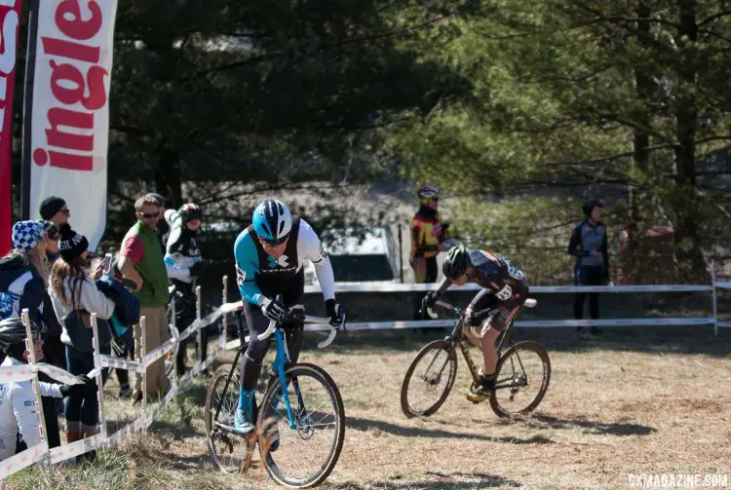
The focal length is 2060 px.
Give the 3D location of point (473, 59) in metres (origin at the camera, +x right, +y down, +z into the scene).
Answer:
(1.65, -2.84, 31.56)

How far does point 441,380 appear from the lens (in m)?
18.4

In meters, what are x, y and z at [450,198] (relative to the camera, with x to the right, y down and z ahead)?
(1.41, -0.77, 33.97)

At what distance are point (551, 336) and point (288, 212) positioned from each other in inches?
642

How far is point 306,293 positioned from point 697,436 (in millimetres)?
16539

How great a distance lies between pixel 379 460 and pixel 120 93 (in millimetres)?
13962

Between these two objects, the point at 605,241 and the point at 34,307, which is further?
the point at 605,241

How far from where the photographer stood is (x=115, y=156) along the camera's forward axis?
28.8 meters

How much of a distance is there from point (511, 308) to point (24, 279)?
270 inches

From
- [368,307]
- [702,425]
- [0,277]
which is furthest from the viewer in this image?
[368,307]

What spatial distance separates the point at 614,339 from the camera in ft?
91.5

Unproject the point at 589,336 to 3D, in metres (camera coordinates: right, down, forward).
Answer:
(3.07, 1.26, 28.28)

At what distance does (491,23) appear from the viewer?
31.6 metres

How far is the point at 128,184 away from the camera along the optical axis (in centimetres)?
3020

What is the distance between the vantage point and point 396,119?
31.5 meters

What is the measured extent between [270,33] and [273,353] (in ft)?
20.9

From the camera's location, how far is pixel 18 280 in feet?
39.7

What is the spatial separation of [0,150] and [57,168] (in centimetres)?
105

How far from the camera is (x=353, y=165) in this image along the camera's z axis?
32.1m

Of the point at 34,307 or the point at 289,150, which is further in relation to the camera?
the point at 289,150

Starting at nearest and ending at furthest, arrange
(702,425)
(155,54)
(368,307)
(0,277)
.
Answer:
1. (0,277)
2. (702,425)
3. (155,54)
4. (368,307)

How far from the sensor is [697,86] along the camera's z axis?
1106 inches

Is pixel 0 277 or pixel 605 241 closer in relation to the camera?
pixel 0 277
